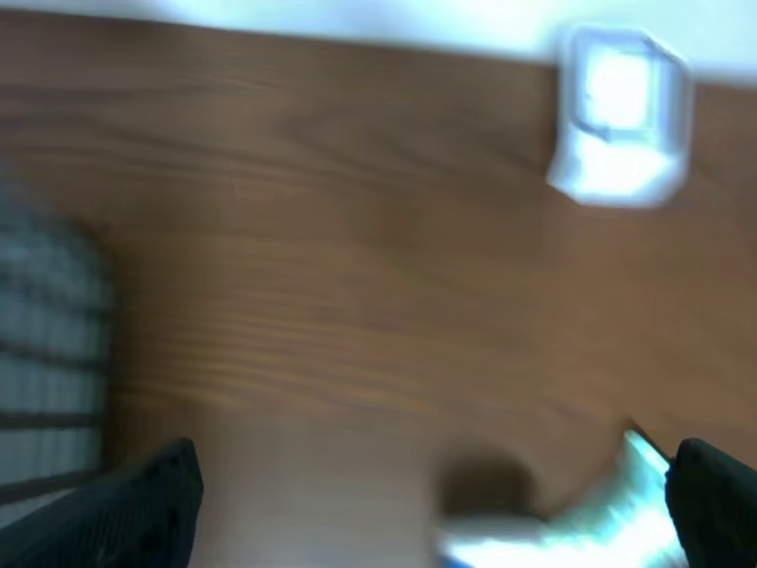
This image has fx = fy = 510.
the grey plastic lattice basket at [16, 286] depth along approach from the fingertips: 26.4 centimeters
gripper lateral delta to the grey plastic lattice basket: Left by 30.8 centimeters
